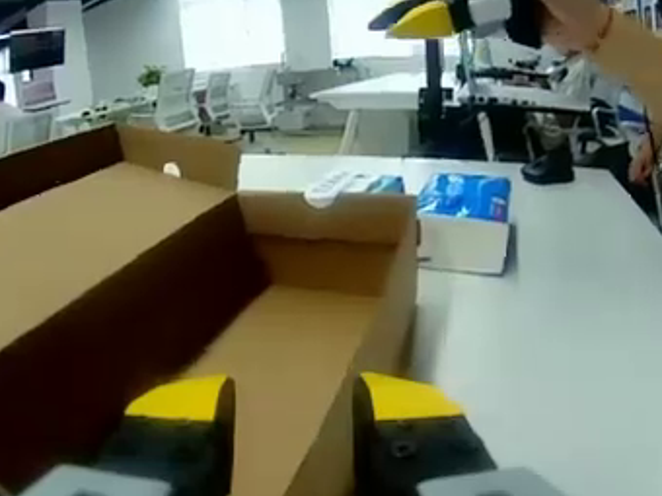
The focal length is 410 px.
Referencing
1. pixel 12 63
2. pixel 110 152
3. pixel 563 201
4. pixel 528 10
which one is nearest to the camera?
pixel 528 10

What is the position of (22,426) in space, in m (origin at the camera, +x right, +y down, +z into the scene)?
(-0.150, 0.098, 0.149)

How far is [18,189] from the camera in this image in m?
0.261

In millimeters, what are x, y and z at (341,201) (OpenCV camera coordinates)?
(8, -35, 306)

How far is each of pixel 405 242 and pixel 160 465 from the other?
8.61 inches

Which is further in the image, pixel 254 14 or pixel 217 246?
pixel 254 14

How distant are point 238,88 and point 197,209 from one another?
14.138 feet

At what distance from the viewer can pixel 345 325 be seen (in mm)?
314

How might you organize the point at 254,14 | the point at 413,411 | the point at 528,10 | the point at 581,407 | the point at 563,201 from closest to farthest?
the point at 413,411
the point at 581,407
the point at 528,10
the point at 563,201
the point at 254,14

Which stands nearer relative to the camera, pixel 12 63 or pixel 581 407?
pixel 581 407

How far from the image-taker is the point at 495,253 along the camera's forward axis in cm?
35.1

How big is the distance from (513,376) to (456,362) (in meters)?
0.042

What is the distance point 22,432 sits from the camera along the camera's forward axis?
0.149 m

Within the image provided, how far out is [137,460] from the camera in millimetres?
66

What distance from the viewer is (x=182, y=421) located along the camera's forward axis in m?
0.084

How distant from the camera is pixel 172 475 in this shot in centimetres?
6.4

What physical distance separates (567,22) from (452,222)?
8.20 inches

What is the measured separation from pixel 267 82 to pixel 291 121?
568mm

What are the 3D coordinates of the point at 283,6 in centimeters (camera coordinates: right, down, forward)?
(-51.1, -283.5, 420.6)

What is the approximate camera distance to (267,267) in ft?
1.185

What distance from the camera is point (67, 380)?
18.0 centimetres

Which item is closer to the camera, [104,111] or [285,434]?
[285,434]

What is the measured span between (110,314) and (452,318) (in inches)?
9.77
